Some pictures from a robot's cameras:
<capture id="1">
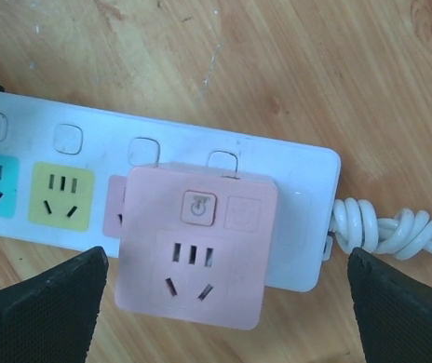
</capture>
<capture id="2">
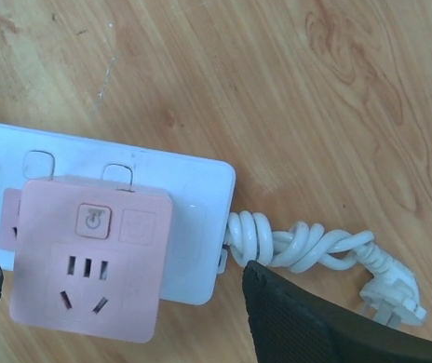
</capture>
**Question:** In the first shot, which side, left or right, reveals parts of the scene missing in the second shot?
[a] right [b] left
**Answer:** b

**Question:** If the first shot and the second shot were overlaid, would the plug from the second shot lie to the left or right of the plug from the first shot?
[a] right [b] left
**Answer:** b

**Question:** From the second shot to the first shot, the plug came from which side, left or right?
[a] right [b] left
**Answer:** b

